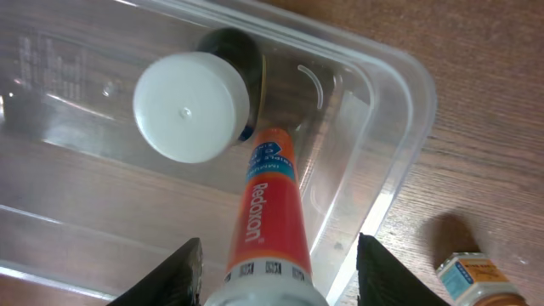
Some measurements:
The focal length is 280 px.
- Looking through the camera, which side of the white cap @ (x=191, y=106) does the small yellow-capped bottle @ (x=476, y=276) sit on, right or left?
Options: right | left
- right
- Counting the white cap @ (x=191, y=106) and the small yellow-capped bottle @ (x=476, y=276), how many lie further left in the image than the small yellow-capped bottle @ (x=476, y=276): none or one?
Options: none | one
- one
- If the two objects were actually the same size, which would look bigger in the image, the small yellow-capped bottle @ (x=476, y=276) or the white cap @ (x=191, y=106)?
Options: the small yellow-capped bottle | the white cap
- the white cap
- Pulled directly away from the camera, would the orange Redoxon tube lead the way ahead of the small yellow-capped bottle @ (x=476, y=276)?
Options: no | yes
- no
